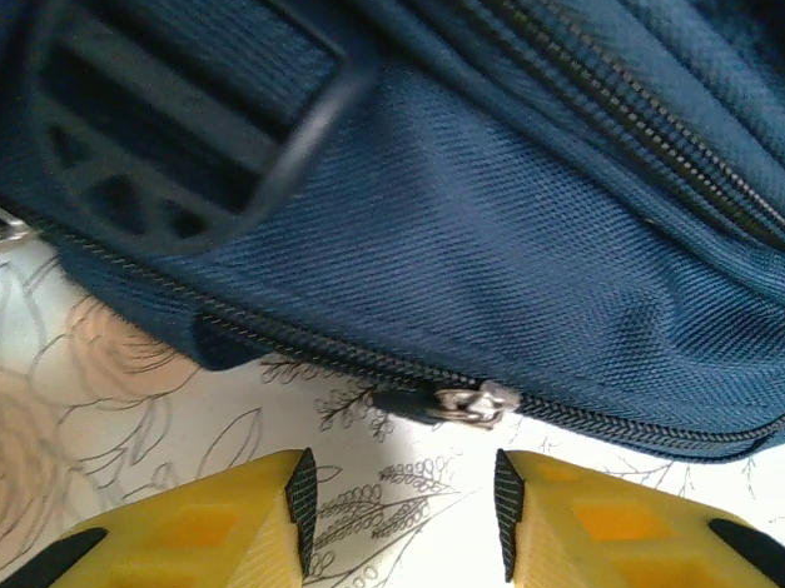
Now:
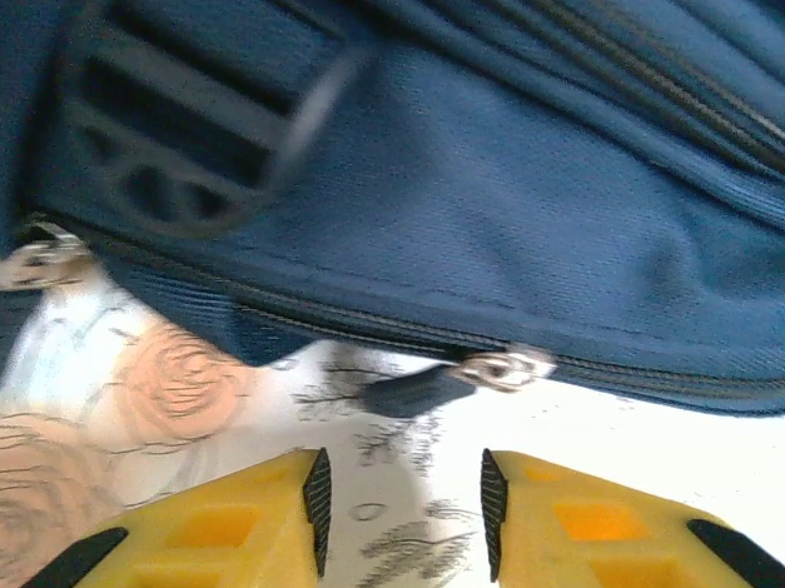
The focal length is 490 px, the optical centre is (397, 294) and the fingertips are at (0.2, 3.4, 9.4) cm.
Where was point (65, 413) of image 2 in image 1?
[9, 363]
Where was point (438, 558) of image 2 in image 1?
[389, 520]
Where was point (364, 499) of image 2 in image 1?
[322, 462]
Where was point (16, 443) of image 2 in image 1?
out of view
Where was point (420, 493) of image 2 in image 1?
[375, 458]
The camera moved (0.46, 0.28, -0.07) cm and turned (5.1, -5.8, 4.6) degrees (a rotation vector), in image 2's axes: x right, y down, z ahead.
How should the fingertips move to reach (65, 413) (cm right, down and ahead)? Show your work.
Same point in image 1: (9, 363)
Lens distortion: small
With the camera's turn undone = (9, 363) rotated by (-5.1, 5.8, -4.6) degrees = (86, 429)
Disparity in x = 86 - 65 = 21 px
Pixels from centre = 86 - 397 = -311 px
Depth = (focal length * move right - pixels from centre * move ahead) / disparity = (490 * 0.46 - (-311) * (-0.07)) / 21 = (225.4 - 21.77) / 21 = 203.63 / 21 = 9.7 cm
Right of the camera = (x - centre x) * depth / focal length = (65 - 397) * 9.7 / 490 = -6.6 cm
Down from the camera = (y - centre y) * depth / focal length = (413 - 294) * 9.7 / 490 = 2.4 cm
From the fingertips = (right, down, depth) - fingertips = (-6.6, 2.4, 9.7) - (0.2, 3.4, 9.4) = (-6.8, -1.0, 0.3) cm
Is that point where the fingertips would close? no
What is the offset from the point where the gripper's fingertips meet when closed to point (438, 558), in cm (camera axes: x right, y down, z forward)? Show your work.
Same point in image 1: (389, 520)
Lens distortion: small
With the camera's turn undone = (389, 520) rotated by (-5.1, 5.8, -4.6) degrees = (460, 575)
Disparity in x = 460 - 438 = 22 px
Pixels from centre = 460 - 397 = 63 px
Depth = (focal length * move right - pixels from centre * move ahead) / disparity = (490 * 0.46 - 63 * (-0.07)) / 22 = (225.4 - (-4.41)) / 22 = 229.81 / 22 = 10.4 cm
Right of the camera = (x - centre x) * depth / focal length = (438 - 397) * 10.4 / 490 = 0.9 cm
Down from the camera = (y - centre y) * depth / focal length = (558 - 294) * 10.4 / 490 = 5.6 cm
From the fingertips = (right, down, depth) - fingertips = (0.9, 5.6, 10.4) - (0.2, 3.4, 9.4) = (0.7, 2.2, 1.0) cm
Is that point where the fingertips would close? no
